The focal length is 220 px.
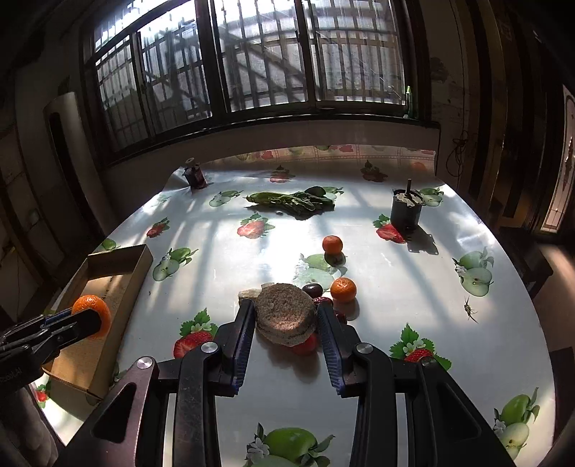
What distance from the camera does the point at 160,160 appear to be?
1324 mm

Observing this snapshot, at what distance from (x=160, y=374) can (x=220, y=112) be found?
1.544 meters

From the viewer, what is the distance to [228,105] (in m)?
1.196

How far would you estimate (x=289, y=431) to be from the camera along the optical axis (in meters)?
0.153

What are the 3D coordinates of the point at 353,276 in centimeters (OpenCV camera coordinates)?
(9.7, 4.0, 29.6)

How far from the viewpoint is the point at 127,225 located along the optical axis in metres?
0.503

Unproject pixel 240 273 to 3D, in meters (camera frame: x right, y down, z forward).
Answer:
(-0.065, 0.038, 0.328)

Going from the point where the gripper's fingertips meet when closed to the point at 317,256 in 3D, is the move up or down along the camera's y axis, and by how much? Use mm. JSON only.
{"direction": "up", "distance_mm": 24}

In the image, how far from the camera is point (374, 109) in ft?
3.346

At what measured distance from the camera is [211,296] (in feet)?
0.978

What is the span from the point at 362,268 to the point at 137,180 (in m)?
1.833

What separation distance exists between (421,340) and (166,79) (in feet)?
6.144

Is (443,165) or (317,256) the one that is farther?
(443,165)

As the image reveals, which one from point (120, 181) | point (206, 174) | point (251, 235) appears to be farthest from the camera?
point (120, 181)

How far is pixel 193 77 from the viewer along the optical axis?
1067 mm

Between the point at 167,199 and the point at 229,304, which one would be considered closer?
the point at 229,304

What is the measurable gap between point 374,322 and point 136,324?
0.332 metres

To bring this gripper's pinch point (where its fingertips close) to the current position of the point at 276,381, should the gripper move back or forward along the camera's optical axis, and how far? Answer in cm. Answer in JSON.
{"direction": "forward", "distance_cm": 6.8}

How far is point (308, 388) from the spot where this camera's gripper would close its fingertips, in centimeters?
12.1

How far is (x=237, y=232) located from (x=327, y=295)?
220 millimetres

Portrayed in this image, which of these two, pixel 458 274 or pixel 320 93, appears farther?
pixel 320 93

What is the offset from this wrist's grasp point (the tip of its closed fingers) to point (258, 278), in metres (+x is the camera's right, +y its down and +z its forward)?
(-0.038, 0.007, 0.187)

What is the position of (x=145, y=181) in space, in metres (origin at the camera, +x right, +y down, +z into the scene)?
(-1.105, -0.530, 1.452)

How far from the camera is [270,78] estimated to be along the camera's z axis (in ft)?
3.436

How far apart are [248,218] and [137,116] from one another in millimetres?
1801

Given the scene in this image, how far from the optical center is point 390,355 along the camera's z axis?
19.8cm

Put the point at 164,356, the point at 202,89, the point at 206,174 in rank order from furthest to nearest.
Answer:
the point at 202,89 → the point at 206,174 → the point at 164,356
